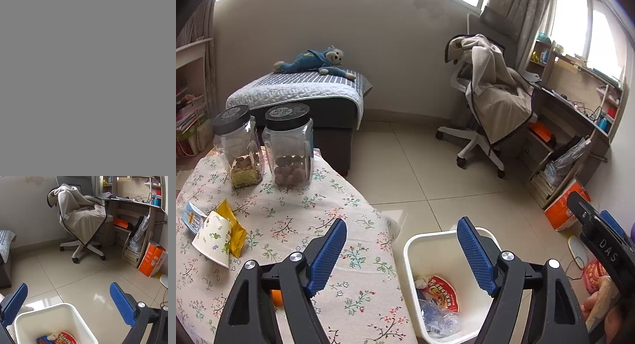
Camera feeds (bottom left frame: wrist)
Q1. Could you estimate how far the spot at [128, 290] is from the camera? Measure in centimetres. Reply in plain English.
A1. The spot at [128, 290] appears at a camera distance of 77.7 cm.

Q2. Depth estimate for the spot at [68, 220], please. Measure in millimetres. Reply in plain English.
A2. The distance between the lens and the spot at [68, 220] is 782 mm.

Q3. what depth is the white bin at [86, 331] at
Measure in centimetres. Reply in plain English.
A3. The distance from the camera to the white bin at [86, 331] is 25.7 cm.

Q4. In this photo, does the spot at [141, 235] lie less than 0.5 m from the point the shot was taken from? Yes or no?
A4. No

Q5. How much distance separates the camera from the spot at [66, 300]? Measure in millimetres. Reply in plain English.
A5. Along the camera's viewing axis, the spot at [66, 300] is 653 mm out.

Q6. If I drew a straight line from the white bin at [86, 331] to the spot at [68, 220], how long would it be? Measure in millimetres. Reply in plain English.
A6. The Euclidean distance from the white bin at [86, 331] to the spot at [68, 220] measures 766 mm.

